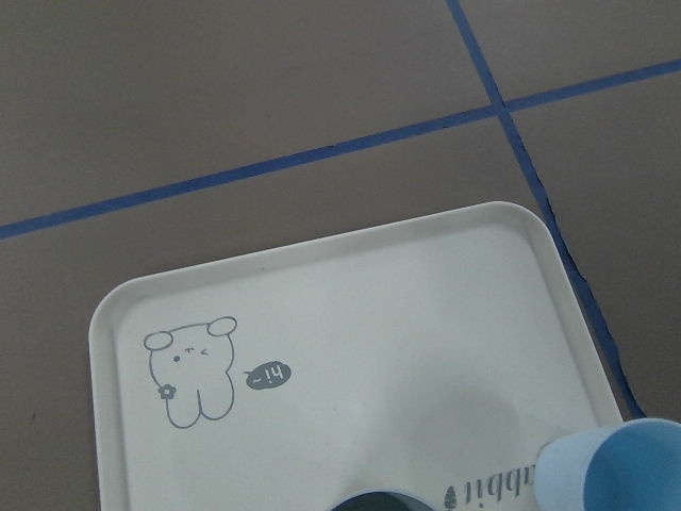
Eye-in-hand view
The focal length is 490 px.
Query: Going by depth from the camera, is pixel 465,34 the nearer one relative to pixel 580,338?
Result: no
Query: What depth does the camera see pixel 528,435 at? (in inches)
Result: 12 in
Query: What is the distance between the camera and pixel 383,315? (in inches)
Result: 13 in
Query: what is distance of pixel 268,305 to the camera
(in inches)
Result: 13 in
Query: Find the distance between pixel 331,282 and the camera. (in inches)
Result: 13 in
